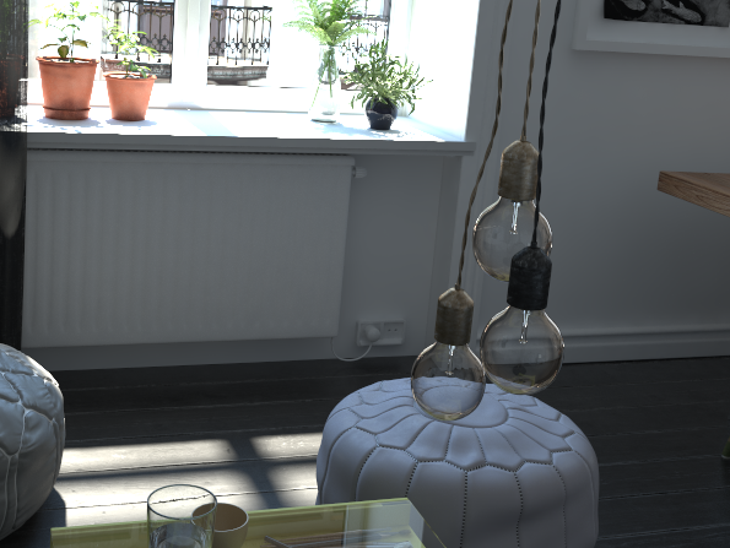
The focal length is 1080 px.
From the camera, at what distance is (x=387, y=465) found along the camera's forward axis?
2.16 m

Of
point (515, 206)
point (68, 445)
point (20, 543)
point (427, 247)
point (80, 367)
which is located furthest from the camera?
point (427, 247)

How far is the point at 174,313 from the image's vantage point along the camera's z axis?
10.8 ft

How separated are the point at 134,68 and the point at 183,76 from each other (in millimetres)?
344

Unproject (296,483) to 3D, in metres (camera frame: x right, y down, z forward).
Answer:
(-0.17, 0.53, 2.77)

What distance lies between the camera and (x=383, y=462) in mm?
2165

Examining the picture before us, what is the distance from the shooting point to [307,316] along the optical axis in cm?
344

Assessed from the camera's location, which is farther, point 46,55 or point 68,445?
point 46,55

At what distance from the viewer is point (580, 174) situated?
3612 mm

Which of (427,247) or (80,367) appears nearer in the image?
(80,367)

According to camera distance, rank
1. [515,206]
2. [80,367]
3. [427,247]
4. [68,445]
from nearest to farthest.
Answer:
[515,206]
[68,445]
[80,367]
[427,247]

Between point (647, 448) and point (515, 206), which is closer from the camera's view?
point (515, 206)

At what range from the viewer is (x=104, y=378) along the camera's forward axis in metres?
3.29

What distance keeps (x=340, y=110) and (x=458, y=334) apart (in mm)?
2786

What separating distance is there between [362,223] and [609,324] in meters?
0.97

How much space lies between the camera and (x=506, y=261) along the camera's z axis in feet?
3.25

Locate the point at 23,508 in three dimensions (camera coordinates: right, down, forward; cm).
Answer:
(-73, 50, 233)

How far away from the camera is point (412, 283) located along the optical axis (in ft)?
12.0

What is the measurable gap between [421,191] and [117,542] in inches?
327

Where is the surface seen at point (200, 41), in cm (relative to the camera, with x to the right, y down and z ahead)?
(-55, -77, 352)

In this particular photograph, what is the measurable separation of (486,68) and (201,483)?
5.05 feet

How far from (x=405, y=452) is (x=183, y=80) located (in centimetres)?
181

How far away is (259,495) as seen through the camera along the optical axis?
8.82 ft
